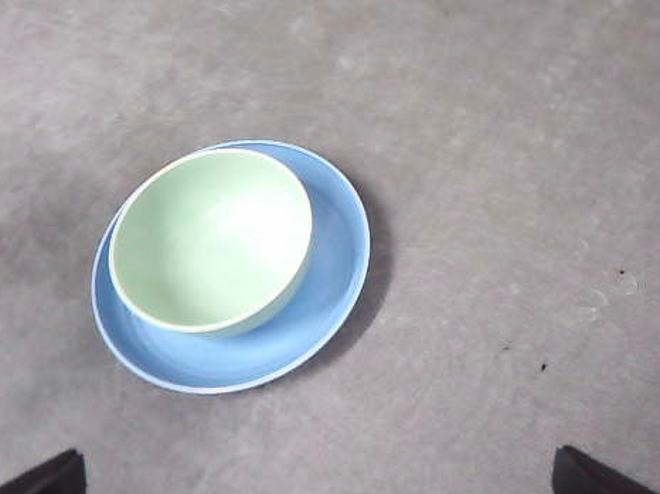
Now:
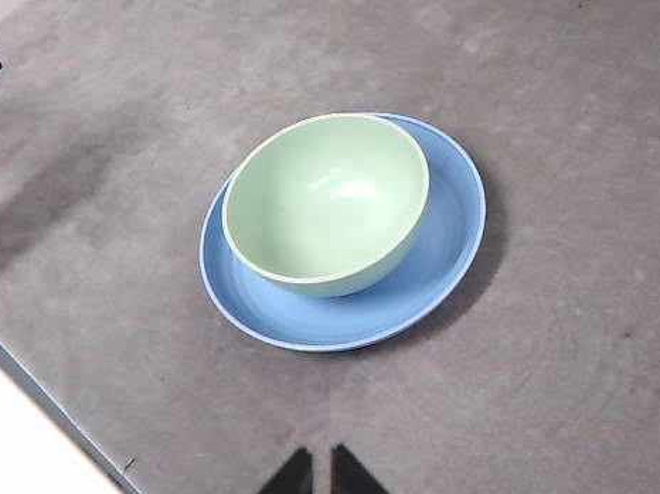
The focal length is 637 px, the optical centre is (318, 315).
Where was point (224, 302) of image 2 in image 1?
[122, 348]
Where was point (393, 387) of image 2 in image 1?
[297, 418]
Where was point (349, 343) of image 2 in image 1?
[250, 381]
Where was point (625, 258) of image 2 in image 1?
[500, 272]
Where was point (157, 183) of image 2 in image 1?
[42, 221]
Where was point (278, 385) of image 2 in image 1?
[186, 427]
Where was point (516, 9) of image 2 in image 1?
[387, 20]
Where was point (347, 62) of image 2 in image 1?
[227, 81]
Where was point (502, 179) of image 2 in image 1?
[385, 199]
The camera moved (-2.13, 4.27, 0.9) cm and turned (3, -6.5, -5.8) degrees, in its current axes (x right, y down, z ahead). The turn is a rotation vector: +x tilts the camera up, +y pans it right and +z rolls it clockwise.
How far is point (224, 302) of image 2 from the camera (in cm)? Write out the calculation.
Same point in image 1: (122, 348)
Lens distortion: small
Without the rotation = (122, 348) rotated by (-3, 6.5, 5.8) degrees = (194, 364)
Shift in y = 364 − 302 = 62 px
Pixels from centre = 364 − 315 = 49 px
Depth = (focal length × move down − pixels from centre × move ahead) / shift = (637 × 4.27 − 49 × 0.9) / 62 = (2719.99 − 44.1) / 62 = 2675.89 / 62 = 43.2 cm
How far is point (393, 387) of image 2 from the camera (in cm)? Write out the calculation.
Same point in image 1: (297, 418)
Lens distortion: small
Without the rotation = (297, 418) rotated by (-3, 6.5, 5.8) degrees = (357, 454)
Shift in y = 454 − 387 = 67 px
Pixels from centre = 454 − 315 = 139 px
Depth = (focal length × move down − pixels from centre × move ahead) / shift = (637 × 4.27 − 139 × 0.9) / 67 = (2719.99 − 125.1) / 67 = 2594.89 / 67 = 38.7 cm
